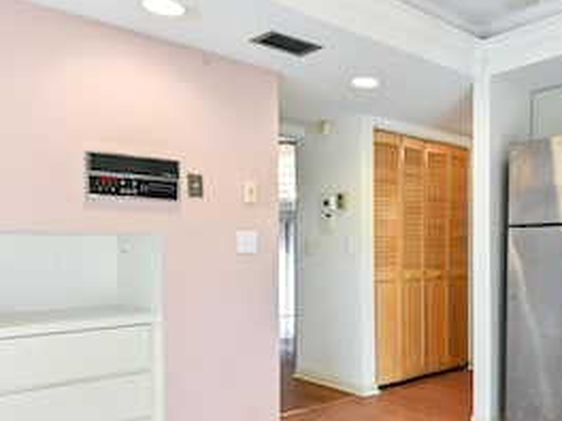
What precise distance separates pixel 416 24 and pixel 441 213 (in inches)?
85.6

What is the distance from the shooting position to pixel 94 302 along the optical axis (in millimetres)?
3407

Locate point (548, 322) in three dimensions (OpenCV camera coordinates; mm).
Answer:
(1493, 619, 2756)

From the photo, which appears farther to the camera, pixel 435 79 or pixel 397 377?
pixel 397 377

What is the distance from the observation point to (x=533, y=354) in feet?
9.26

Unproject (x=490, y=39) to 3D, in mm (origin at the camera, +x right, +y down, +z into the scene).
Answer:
(1252, -1010, 3124)

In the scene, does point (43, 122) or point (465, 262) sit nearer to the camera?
point (43, 122)

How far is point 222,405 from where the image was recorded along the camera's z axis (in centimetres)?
308

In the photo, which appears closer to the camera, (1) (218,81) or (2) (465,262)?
(1) (218,81)

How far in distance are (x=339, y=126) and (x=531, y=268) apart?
83.1 inches

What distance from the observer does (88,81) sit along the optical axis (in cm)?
286

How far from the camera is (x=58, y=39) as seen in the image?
2811mm

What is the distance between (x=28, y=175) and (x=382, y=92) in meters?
2.08

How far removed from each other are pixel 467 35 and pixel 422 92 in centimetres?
54

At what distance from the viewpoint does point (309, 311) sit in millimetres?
4724

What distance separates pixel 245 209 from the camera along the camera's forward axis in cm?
324

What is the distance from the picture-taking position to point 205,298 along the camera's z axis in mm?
3085

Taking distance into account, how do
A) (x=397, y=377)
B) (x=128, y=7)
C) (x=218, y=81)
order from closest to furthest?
1. (x=128, y=7)
2. (x=218, y=81)
3. (x=397, y=377)

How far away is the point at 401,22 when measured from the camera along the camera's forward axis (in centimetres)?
285

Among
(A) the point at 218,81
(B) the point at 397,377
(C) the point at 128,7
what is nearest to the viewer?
(C) the point at 128,7

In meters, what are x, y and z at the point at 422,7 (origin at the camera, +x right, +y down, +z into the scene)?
(0.77, -1.07, 2.90)

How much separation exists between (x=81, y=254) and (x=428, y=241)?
2.63 m

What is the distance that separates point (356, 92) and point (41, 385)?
7.96 feet
